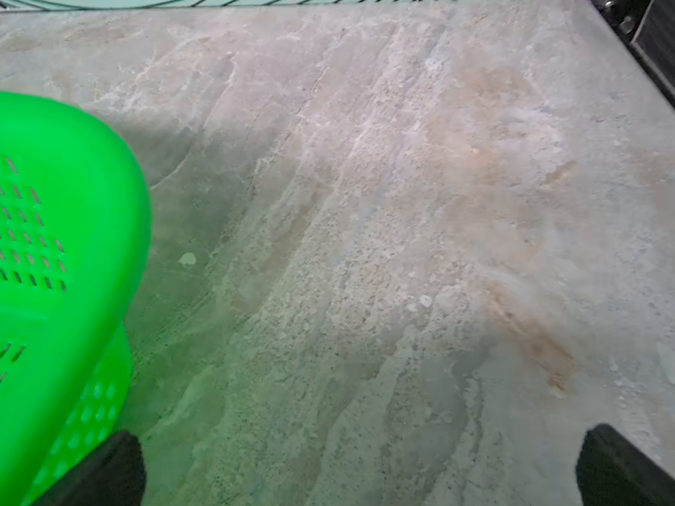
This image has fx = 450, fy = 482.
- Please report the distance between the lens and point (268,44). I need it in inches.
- 13.9 inches
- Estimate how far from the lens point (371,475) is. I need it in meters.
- 0.177 meters
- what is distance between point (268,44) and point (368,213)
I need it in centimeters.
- 19.1 centimeters
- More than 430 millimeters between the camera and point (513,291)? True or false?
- false
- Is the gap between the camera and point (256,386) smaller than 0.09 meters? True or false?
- false
